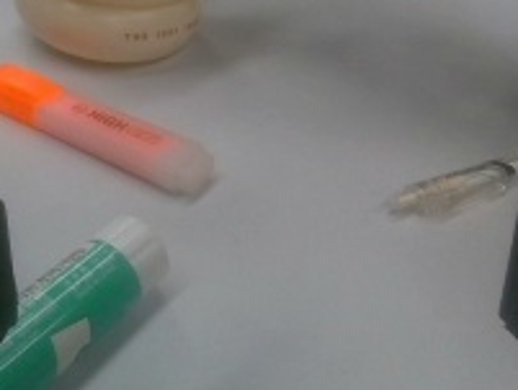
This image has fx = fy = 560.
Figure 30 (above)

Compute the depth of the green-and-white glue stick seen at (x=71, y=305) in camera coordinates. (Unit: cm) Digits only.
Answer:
15.3
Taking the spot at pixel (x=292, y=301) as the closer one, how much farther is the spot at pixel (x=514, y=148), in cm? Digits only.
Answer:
9.6
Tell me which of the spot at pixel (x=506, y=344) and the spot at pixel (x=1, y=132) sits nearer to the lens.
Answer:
spot at pixel (x=506, y=344)
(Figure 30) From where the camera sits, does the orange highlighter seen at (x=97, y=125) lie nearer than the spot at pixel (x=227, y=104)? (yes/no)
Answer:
Yes
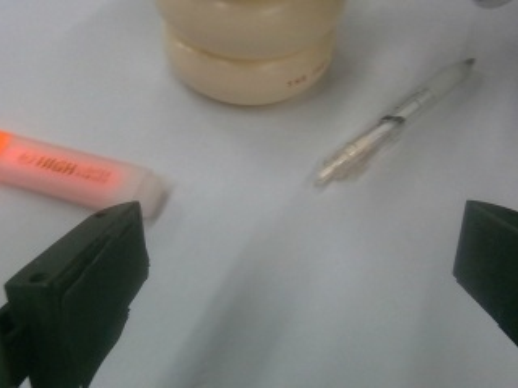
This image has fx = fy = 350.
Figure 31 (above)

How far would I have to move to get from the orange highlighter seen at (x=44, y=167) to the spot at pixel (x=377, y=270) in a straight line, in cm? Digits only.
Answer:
16.3
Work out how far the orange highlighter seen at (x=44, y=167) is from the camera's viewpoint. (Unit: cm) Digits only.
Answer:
16.6
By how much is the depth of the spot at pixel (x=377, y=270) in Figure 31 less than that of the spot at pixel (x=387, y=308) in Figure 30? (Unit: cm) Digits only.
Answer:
4.0
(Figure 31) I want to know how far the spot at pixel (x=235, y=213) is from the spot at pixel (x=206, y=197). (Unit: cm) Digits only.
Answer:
1.7
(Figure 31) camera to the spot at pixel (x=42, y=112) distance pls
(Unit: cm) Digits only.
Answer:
19.9
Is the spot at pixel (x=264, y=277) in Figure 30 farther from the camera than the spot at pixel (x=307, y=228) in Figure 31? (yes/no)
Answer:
Yes
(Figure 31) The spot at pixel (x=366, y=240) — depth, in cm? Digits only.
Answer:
16.8
